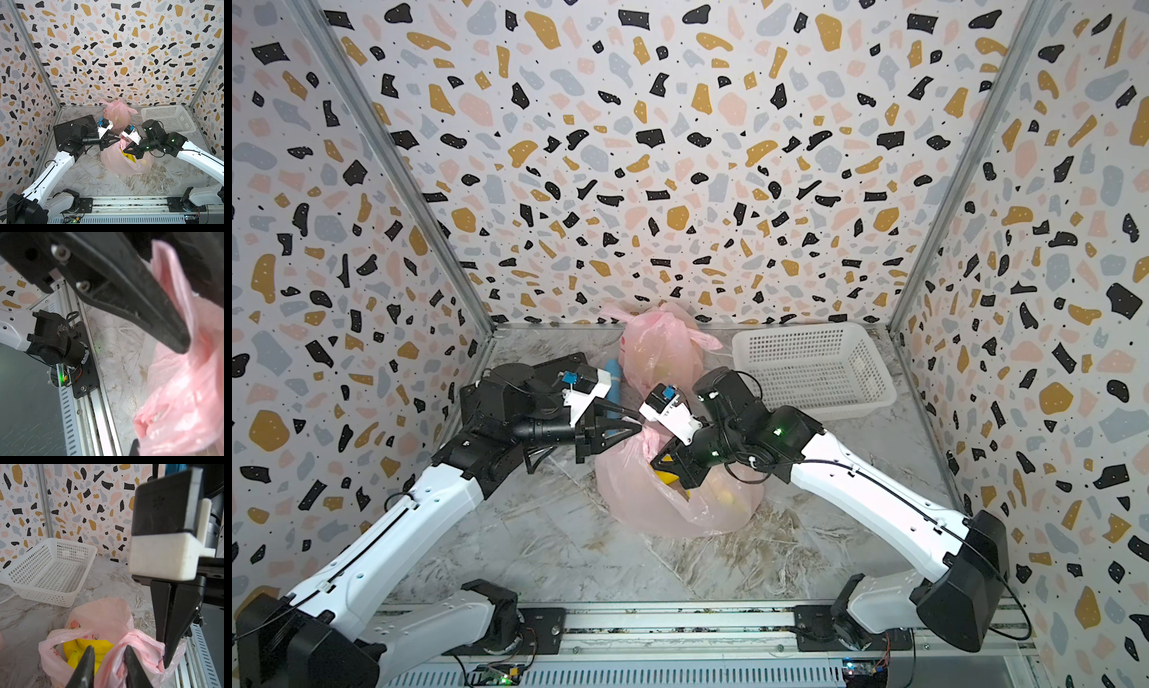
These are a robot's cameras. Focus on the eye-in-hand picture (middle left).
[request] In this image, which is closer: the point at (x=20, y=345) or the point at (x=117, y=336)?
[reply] The point at (x=20, y=345)
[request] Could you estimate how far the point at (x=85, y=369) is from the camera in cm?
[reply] Approx. 45.9cm
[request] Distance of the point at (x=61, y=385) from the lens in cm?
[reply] Approx. 48.8cm
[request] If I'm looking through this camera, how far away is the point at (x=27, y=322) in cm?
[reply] Approx. 35.6cm
